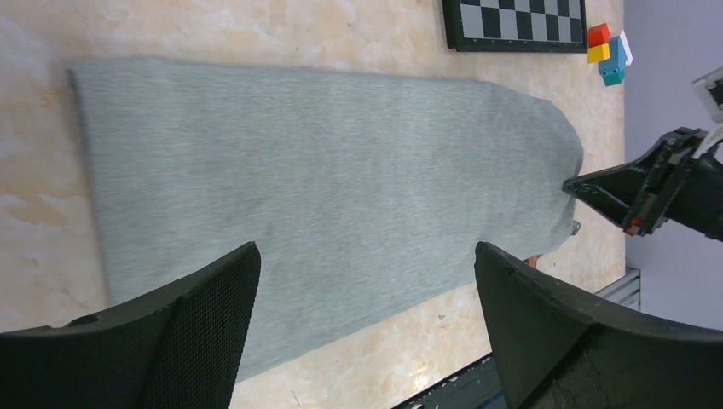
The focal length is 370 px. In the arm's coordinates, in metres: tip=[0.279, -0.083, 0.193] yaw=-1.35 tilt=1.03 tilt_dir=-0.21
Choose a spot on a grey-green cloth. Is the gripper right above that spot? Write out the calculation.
Grey-green cloth: at (367, 170)
Going straight down, the gripper lands at: (240, 232)
Error right in the picture ≈ 0.124 m
Error up in the picture ≈ 0.057 m
Picture right, in the arm's axes = (cos(yaw), sin(yaw)) = (cos(-1.35), sin(-1.35)) = (0.219, -0.976)
Picture up, in the arm's axes = (-sin(yaw), cos(yaw)) = (0.976, 0.219)
Move = error right × picture right + error up × picture up = 0.124 × (0.219, -0.976) + 0.057 × (0.976, 0.219) = (0.083, -0.109) m
Goal = tip + move = (0.279, -0.083) + (0.083, -0.109) = (0.362, -0.192) m
Distance to move = √(0.083² + (-0.109)²) = 0.137 m
Lined up (within 0.02 m)? 0.137 ≥ 0.02, so no
